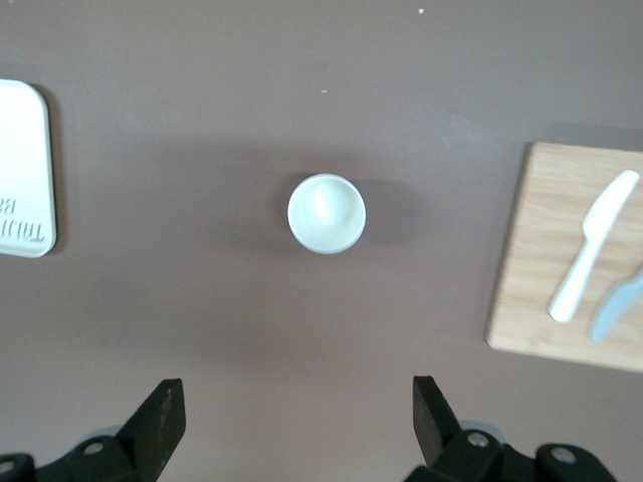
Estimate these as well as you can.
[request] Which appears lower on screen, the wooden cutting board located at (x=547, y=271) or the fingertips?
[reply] the fingertips
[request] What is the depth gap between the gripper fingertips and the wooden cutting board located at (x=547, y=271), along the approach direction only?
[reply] 26.2 centimetres
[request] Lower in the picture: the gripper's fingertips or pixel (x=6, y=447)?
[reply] pixel (x=6, y=447)
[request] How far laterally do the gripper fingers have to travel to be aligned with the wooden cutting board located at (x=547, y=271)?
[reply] 26.0 centimetres to the right
